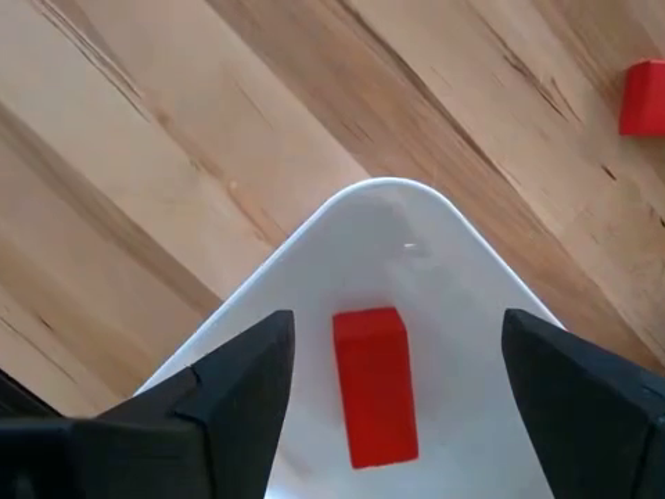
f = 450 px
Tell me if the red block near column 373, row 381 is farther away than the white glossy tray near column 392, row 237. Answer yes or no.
no
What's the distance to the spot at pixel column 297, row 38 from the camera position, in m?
0.189 m
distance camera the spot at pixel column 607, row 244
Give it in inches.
8.3 in
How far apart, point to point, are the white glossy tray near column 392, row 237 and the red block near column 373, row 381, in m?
0.065 m
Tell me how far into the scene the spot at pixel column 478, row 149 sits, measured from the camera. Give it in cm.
20.0 cm
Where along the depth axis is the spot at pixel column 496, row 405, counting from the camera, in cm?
22.4 cm
